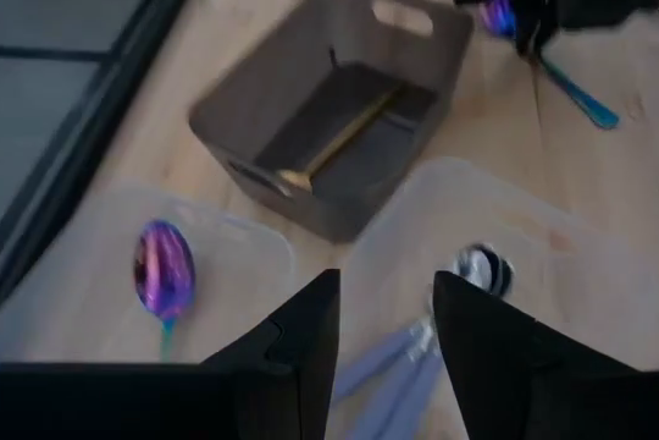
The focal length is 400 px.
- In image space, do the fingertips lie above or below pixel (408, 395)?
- above
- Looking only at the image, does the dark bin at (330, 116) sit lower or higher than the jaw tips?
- higher
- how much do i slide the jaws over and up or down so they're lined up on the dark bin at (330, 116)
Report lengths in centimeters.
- left 3.7 centimetres, then up 2.4 centimetres
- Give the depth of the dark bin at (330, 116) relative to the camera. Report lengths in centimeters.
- 36.0 centimetres
